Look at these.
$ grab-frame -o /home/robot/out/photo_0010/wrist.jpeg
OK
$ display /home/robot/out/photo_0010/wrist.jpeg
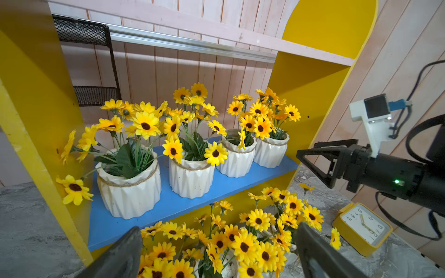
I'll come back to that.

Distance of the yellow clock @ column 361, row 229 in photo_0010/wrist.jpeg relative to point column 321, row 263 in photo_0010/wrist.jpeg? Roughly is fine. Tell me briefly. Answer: About 55cm apart.
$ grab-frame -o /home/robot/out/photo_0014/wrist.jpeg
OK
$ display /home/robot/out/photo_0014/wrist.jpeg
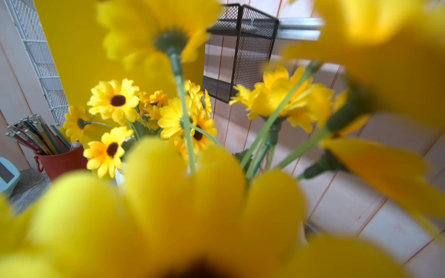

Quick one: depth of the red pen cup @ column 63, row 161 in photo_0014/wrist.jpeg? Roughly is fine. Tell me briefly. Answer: Estimated at 33cm.
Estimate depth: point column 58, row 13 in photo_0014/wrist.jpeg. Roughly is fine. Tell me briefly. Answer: Maybe 14cm.
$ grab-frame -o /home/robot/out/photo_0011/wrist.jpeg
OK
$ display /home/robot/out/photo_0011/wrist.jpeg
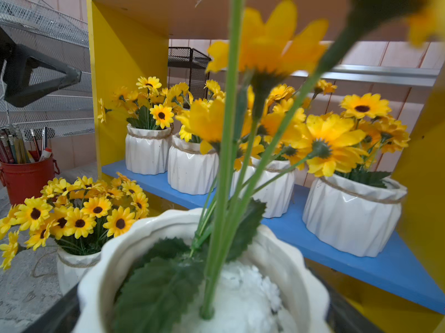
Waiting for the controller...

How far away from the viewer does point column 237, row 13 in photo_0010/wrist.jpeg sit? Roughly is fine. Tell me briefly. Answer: Estimated at 50cm.
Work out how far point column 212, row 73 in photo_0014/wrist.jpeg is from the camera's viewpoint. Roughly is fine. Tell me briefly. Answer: Estimated at 52cm.
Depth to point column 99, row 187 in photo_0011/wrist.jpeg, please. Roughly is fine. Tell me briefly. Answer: Roughly 27cm.
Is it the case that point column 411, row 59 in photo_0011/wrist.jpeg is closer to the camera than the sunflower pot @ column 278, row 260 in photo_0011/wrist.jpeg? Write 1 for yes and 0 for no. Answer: 0
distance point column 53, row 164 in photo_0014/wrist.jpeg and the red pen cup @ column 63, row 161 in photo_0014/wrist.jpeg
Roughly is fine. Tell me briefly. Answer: I get 2cm.
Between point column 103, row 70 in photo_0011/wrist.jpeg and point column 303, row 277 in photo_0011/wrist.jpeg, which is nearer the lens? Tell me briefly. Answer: Point column 303, row 277 in photo_0011/wrist.jpeg is closer.
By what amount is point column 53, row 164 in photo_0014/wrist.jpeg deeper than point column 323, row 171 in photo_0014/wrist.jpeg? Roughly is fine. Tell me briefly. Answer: About 25cm further away.
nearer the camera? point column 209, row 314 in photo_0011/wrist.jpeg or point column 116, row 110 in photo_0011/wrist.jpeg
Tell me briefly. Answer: That's point column 209, row 314 in photo_0011/wrist.jpeg.
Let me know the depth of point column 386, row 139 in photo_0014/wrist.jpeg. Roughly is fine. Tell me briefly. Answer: 26cm, roughly.
